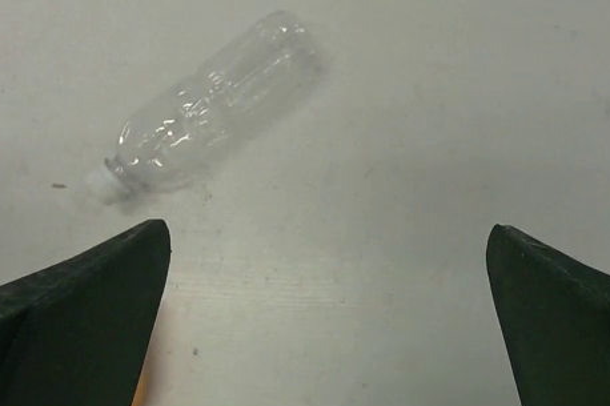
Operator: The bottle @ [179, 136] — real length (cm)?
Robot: Approx. 23.1 cm
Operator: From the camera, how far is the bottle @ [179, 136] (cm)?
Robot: Approx. 45.6 cm
